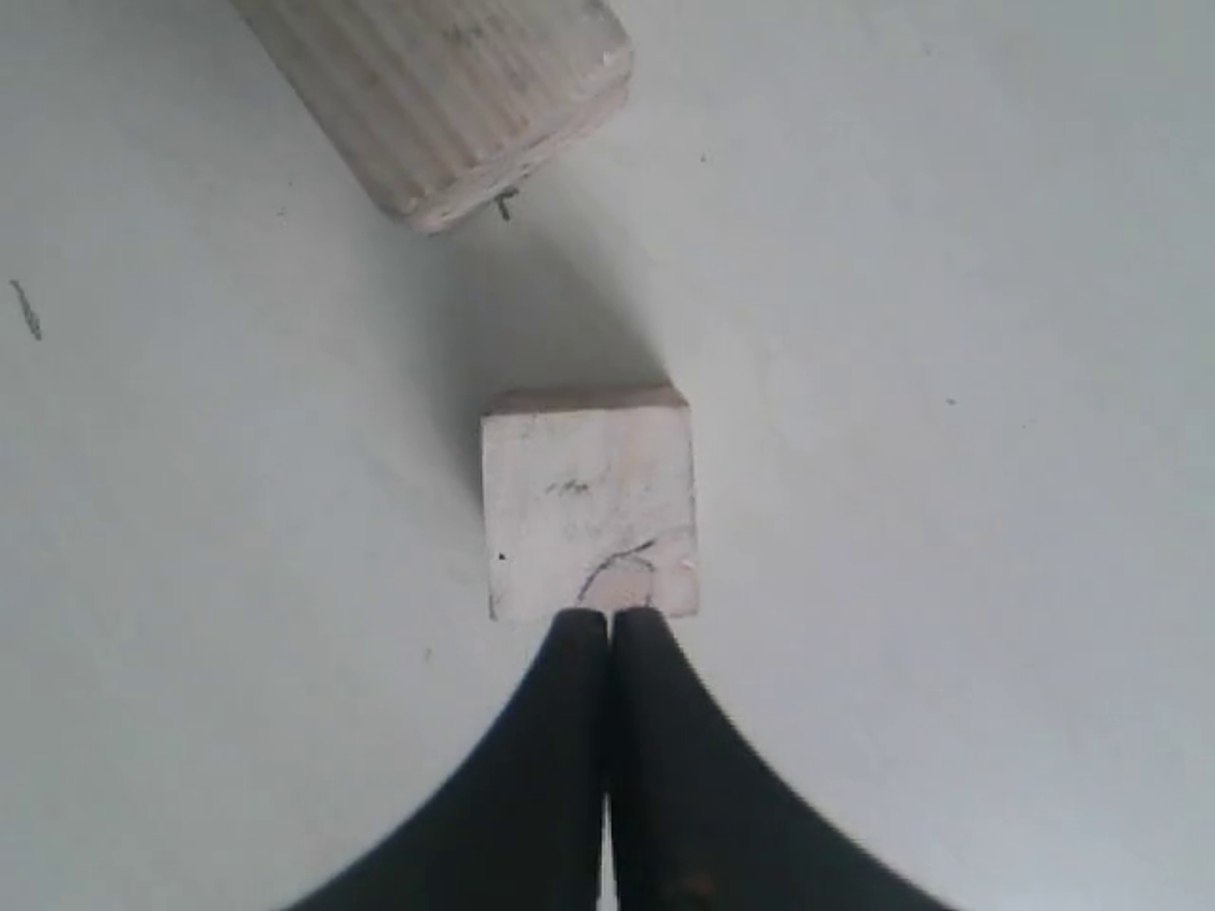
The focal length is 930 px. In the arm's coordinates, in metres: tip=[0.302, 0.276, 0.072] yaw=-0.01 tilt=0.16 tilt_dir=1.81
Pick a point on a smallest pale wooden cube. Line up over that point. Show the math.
Smallest pale wooden cube: pixel (589, 469)
Spot straight below the gripper: (608, 538)
Offset right in the picture ≈ -0.004 m
Offset up in the picture ≈ 0.013 m
Picture right, in the arm's axes = (cos(yaw), sin(yaw)) = (cos(-0.01), sin(-0.01)) = (1.000, -0.010)
Picture up, in the arm's axes = (-sin(yaw), cos(yaw)) = (0.010, 1.000)
Move = offset right × picture right + offset up × picture up = -0.004 × (1.000, -0.010) + 0.013 × (0.010, 1.000) = (-0.004, 0.013) m
Goal = tip + move = (0.302, 0.276) + (-0.004, 0.013) = (0.298, 0.289) m
Length of the move = √((-0.004)² + 0.013²) = 0.014 m
Lined up before moving (within 0.02 m)? 0.014 < 0.02, so yes
